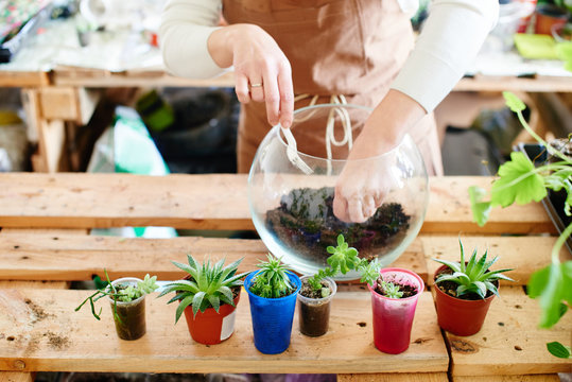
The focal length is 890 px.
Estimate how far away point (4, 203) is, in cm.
134.9
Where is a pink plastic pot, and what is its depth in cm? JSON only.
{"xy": [395, 312], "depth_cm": 106.2}
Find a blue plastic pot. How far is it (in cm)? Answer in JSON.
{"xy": [272, 317], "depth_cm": 105.6}
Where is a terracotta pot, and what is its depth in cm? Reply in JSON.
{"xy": [460, 312], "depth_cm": 108.8}
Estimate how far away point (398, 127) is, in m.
1.13
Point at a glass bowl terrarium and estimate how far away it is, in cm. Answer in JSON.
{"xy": [314, 183], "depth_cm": 115.1}
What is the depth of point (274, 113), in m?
1.12
